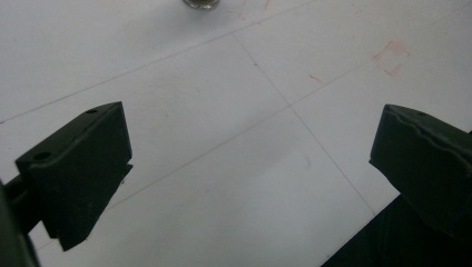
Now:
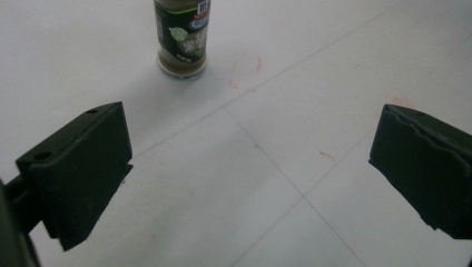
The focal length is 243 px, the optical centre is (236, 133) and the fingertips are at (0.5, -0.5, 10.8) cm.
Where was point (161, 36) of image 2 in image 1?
out of view
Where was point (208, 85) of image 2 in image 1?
[220, 15]
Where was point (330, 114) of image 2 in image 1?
[324, 47]
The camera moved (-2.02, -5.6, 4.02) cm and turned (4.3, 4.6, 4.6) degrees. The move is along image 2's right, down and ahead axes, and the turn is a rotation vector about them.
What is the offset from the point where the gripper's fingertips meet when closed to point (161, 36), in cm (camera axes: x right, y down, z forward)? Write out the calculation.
Same point in image 1: out of view, so can't triangulate
Estimated depth ≈ 17.0 cm
Right of the camera = (x - centre x) × depth / focal length = (161 - 236) × 17.0 / 243 = -5.2 cm
Down from the camera = (y - centre y) × depth / focal length = (36 - 133) × 17.0 / 243 = -6.8 cm
From the fingertips = (right, down, depth) - fingertips = (-5.2, -6.8, 17.0) - (0.5, -0.5, 10.8) = (-5.7, -6.3, 6.2) cm
Between the fingers? no
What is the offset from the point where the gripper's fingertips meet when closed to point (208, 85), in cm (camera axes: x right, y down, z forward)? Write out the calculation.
Same point in image 1: (220, 15)
Lens distortion: small
Corrected for the turn = (220, 15) rotated by (-4.3, -4.6, -4.6) degrees = (193, 38)
Disparity in y = 38 - 85 = -47 px
Pixels from centre = 38 - 133 = -95 px
Depth = (focal length × move down - pixels from centre × move ahead) / disparity = (243 × (-5.6) - (-95) × 4.02) / (-47) = (-1360.8 - (-381.9)) / (-47) = -978.9 / (-47) = 20.8 cm
Right of the camera = (x - centre x) × depth / focal length = (208 - 236) × 20.8 / 243 = -2.4 cm
Down from the camera = (y - centre y) × depth / focal length = (85 - 133) × 20.8 / 243 = -4.1 cm
From the fingertips = (right, down, depth) - fingertips = (-2.4, -4.1, 20.8) - (0.5, -0.5, 10.8) = (-2.9, -3.6, 10.0) cm
Between the fingers? no
